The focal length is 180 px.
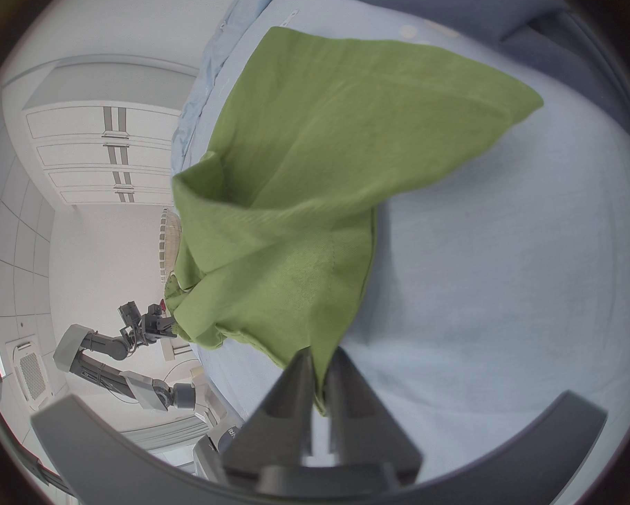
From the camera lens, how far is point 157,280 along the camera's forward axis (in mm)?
2487

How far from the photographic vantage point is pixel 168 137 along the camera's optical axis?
1.026 meters

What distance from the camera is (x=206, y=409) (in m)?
0.341

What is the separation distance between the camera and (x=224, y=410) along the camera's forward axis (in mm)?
292

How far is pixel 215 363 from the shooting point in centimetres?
30.2

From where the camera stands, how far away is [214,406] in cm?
32.0

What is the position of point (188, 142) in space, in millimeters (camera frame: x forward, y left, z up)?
(637, 574, 502)

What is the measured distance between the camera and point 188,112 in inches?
20.57

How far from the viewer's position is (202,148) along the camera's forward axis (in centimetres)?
36.6

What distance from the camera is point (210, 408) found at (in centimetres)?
32.7

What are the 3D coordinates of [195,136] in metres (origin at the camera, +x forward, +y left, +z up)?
(0.500, 0.426, 0.415)

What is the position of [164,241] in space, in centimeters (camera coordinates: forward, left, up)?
(44.2, 45.2, 3.5)
